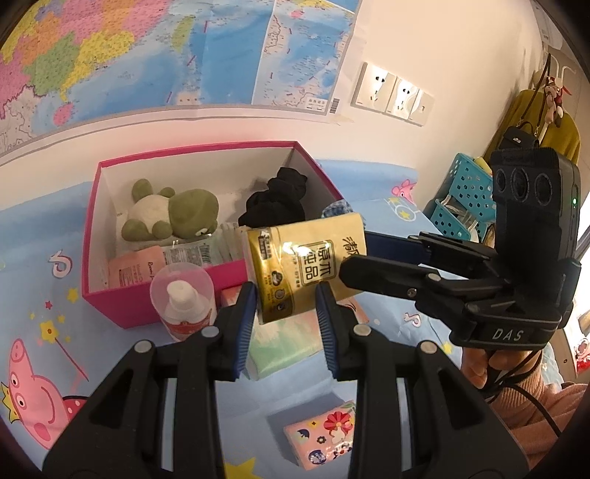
how far is the spot at x=349, y=141 from the yellow tissue pack at pixel x=306, y=264 in real life
Give it in centimetres. Round it. Approx. 37 cm.
I'm trying to figure out how much farther back the spot at x=257, y=167 is than the pink box at pixel x=111, y=306. Any idea in centimetres? Round it. Approx. 19 cm.
How distant is the spot at x=430, y=156 from the pink box at pixel x=111, y=306 in centimetres? Round it. Approx. 78 cm.
Say the depth of the yellow tissue pack at pixel x=306, y=264. Give it in centimetres. Round it. Approx. 12 cm.
